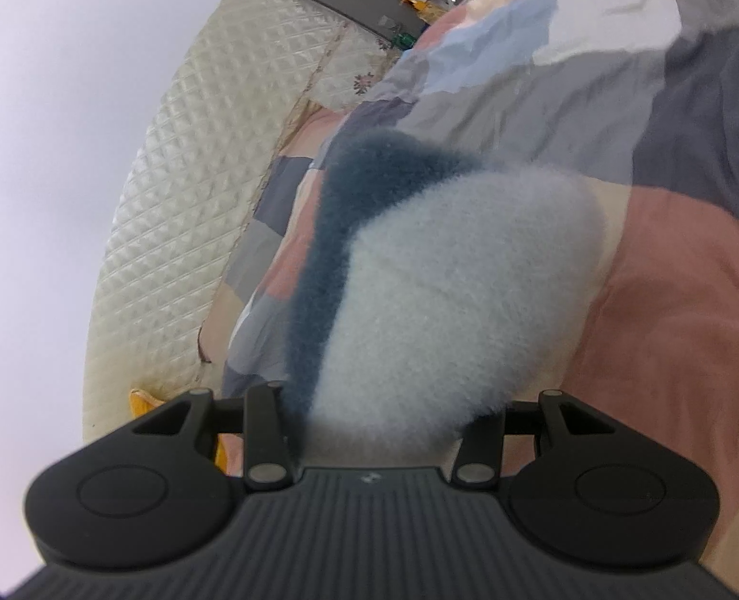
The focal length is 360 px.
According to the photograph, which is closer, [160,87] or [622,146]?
[622,146]

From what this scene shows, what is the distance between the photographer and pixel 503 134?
312 mm

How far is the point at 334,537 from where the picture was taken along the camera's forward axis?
1.75 inches

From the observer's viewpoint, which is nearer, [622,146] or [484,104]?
[622,146]

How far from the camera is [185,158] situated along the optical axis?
0.760 metres

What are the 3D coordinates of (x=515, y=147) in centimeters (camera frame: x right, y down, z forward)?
(13.8, -14.4, 29.2)

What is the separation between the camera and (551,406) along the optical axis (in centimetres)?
8.0

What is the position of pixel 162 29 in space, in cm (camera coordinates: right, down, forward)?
(-61.3, -78.2, 66.7)

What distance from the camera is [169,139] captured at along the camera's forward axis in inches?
28.93

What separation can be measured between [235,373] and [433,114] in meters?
0.566

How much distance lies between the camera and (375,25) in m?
0.814

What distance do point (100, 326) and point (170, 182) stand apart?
18.28 inches

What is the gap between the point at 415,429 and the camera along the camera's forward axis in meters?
0.081

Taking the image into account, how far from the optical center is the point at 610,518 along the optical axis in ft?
0.128

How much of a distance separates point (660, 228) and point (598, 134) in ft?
0.324

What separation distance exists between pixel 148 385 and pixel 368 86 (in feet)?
3.494

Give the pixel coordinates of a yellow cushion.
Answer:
(144,405)

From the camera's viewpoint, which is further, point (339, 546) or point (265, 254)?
point (265, 254)

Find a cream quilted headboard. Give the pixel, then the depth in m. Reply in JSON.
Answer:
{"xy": [176, 205], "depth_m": 0.787}

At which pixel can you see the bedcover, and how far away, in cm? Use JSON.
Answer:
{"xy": [655, 301], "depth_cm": 15.2}
